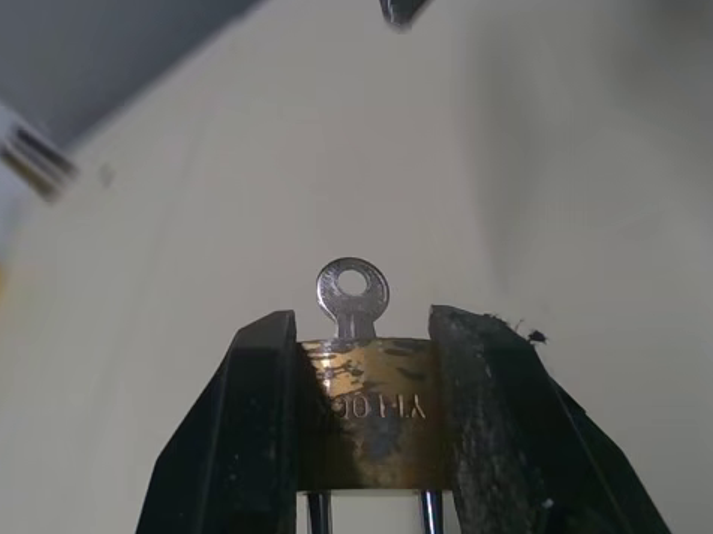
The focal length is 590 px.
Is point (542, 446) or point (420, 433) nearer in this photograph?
point (542, 446)

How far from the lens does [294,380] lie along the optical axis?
0.084 m

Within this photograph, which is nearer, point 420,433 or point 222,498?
point 222,498

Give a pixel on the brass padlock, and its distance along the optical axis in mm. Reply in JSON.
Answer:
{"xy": [372, 428], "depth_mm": 86}

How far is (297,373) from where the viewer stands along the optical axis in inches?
3.55

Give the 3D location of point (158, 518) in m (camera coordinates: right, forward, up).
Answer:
(-0.020, 0.058, -0.026)

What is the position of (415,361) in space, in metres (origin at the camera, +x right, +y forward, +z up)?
(0.009, 0.091, -0.015)

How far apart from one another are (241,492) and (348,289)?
58 millimetres

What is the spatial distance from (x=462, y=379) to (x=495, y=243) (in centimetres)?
11.5

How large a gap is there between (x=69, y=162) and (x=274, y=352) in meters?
0.671

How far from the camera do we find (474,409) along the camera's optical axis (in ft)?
0.252

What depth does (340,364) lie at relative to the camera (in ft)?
0.299

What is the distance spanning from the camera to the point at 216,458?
6.3cm

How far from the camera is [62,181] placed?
632 mm

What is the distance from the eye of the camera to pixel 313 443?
0.283 ft

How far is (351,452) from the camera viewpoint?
0.280ft

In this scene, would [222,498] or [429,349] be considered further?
[429,349]

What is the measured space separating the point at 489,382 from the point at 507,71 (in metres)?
0.198
